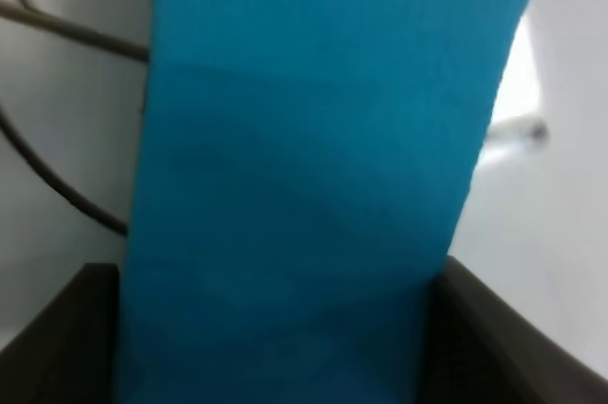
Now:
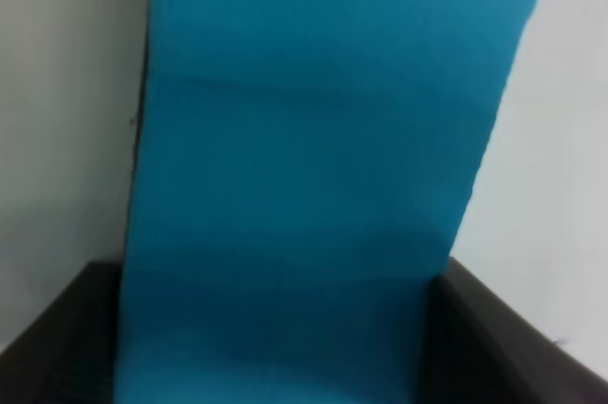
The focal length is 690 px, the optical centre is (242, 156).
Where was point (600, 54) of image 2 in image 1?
out of view
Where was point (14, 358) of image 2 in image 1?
on the gripper
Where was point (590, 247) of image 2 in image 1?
out of view
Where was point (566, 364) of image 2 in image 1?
on the gripper
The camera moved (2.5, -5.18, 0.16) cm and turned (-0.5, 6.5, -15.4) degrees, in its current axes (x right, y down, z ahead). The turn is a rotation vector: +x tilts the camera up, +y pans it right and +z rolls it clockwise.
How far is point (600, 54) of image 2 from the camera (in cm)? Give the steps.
In image 1: out of view, so can't triangulate
Estimated depth ≈ 11.9 cm
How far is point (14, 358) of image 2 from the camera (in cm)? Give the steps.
In image 1: it moves with the camera, so can't triangulate
Estimated depth ≈ 9.3 cm
